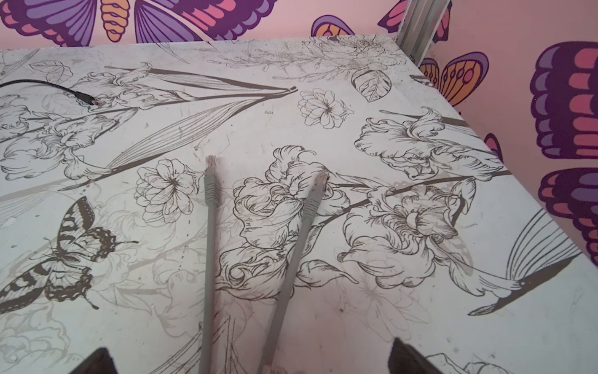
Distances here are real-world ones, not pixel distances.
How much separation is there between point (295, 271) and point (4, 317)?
178 mm

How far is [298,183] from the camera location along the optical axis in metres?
0.239

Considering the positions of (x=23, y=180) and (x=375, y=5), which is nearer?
(x=23, y=180)

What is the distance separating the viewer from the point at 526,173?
1.082ft

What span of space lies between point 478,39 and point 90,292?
1.484 feet

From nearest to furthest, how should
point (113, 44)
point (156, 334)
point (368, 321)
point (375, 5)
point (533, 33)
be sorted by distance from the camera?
point (156, 334) → point (368, 321) → point (533, 33) → point (113, 44) → point (375, 5)

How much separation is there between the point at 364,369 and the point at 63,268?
0.195 meters

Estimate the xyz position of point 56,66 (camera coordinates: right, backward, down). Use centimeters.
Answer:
(-28.8, -30.1, -13.5)

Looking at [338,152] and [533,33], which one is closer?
[338,152]

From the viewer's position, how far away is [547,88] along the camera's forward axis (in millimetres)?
307

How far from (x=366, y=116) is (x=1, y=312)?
326 millimetres

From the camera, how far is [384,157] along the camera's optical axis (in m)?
0.274

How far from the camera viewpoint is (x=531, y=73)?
0.321 metres

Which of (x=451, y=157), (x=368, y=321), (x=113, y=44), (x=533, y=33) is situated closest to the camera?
(x=368, y=321)

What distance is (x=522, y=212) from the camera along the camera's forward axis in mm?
253

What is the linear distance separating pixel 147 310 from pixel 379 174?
0.669ft

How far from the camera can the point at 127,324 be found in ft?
0.492

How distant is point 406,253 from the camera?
0.697 ft

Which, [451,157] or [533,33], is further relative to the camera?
[533,33]

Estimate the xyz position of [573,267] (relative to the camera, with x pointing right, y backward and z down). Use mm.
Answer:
(183, -227, 52)

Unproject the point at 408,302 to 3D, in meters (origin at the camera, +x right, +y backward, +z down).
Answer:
(0.066, -0.190, 0.068)

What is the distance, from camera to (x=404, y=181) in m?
0.258

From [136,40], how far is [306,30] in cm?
23.4
